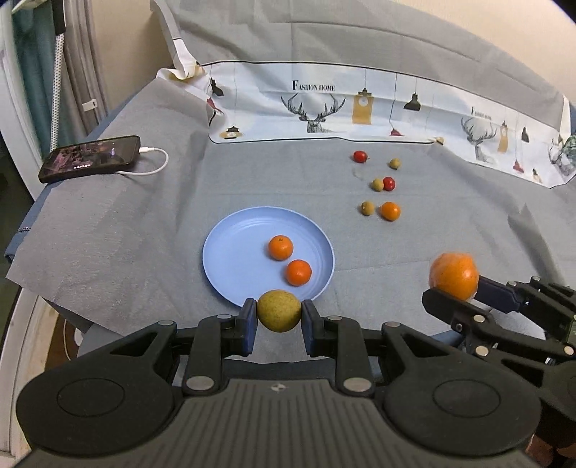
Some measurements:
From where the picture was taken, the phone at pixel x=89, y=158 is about 29.4 centimeters away.
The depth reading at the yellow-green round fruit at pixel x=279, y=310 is 12.8 centimeters.
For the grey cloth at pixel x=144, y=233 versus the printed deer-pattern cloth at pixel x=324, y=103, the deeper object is the printed deer-pattern cloth.
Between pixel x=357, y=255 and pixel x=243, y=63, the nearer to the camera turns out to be pixel x=357, y=255.
